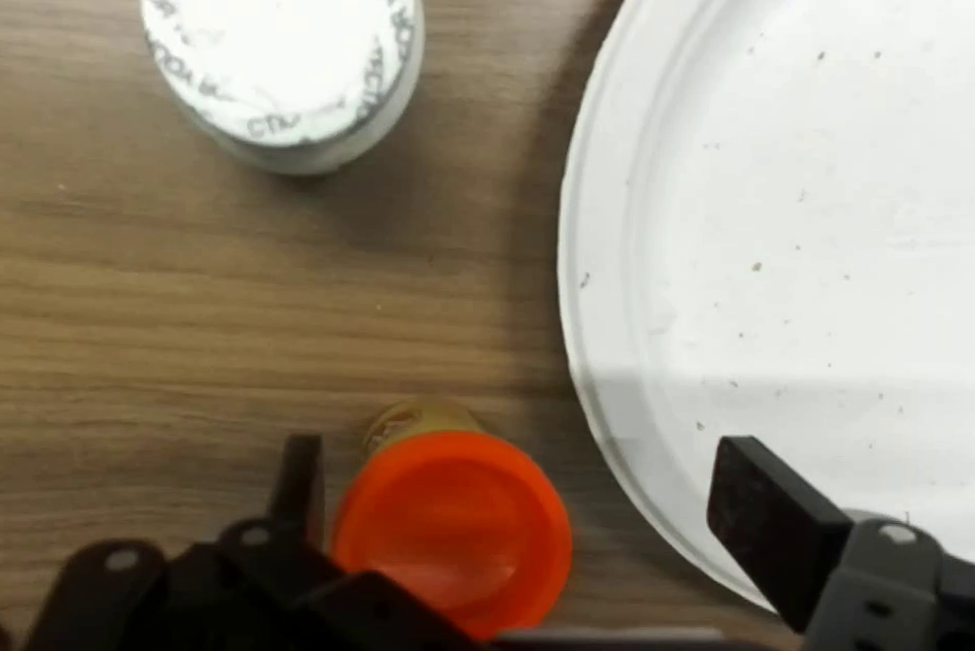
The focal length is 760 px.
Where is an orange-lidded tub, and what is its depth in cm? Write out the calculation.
Pixel: (454, 529)
Edges: (362, 466), (568, 575)
Size in the image = sqrt((568 - 362)**2 + (575 - 466)**2) = 233 px
Real size ~ 4.9 cm
Distance = focal length * real size / size in the image = 760 * 4.9 / 233 = 16.0 cm
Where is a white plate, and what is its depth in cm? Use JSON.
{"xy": [829, 241], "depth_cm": 20.2}
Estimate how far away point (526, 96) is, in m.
0.19
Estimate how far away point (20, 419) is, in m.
0.20
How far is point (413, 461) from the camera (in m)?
0.15
